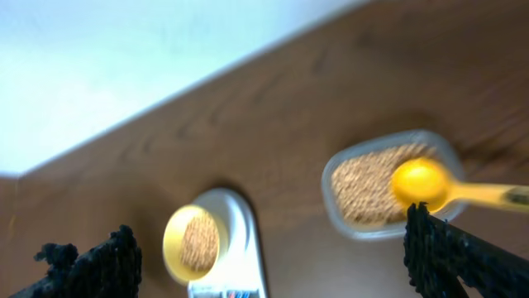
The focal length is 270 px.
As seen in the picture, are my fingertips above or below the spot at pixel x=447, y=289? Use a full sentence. The fingertips appear above the spot at pixel x=447, y=289 in the picture.
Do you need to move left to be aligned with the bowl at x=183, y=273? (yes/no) Yes
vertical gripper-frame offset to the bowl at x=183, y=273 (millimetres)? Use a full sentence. The gripper's vertical error to the bowl at x=183, y=273, expressed in its own frame, is 305 mm down.
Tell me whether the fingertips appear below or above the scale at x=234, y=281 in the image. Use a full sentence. The fingertips appear above the scale at x=234, y=281 in the image.
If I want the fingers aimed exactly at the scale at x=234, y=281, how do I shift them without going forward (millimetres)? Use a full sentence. To point right at the scale at x=234, y=281, I need to shift 49 mm to the left and 327 mm down.
